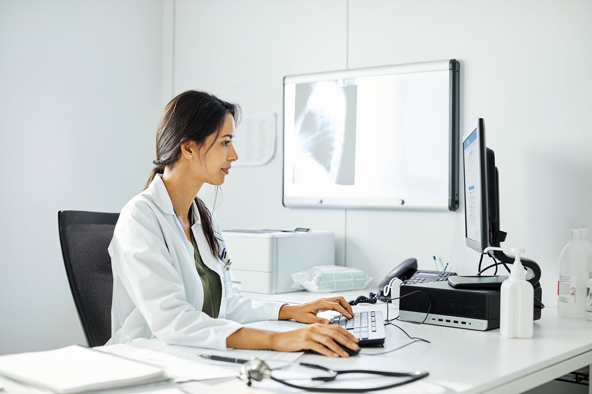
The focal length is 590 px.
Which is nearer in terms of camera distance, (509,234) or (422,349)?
(422,349)

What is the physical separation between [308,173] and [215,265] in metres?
1.03

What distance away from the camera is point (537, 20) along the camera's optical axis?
2.13m

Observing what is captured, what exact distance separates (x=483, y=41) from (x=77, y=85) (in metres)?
1.88

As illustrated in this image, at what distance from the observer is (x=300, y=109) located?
270 cm

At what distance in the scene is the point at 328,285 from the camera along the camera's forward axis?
232 centimetres

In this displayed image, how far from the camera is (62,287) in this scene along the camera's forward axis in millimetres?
2850

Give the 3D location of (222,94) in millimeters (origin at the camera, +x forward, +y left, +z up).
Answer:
(2977, 369, 516)

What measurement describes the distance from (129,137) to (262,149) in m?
0.78

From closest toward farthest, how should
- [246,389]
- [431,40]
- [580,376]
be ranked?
[246,389]
[580,376]
[431,40]

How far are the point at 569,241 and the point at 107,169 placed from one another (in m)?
2.17

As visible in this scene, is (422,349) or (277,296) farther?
(277,296)

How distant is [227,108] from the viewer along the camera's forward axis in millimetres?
1749

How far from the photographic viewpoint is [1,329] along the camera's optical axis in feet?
8.59

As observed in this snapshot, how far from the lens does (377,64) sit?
2504 mm

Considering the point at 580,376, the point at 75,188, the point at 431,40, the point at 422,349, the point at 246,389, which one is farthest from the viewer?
the point at 75,188

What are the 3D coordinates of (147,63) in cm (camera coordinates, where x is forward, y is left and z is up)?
(318, 80, 72)

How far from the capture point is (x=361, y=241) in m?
2.54

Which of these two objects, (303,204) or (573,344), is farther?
(303,204)

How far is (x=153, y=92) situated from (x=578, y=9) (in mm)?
2117

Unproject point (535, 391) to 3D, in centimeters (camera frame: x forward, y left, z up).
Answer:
(212, -86, -70)

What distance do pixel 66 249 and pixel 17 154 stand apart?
1.15 metres

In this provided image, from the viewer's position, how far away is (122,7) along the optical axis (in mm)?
3061
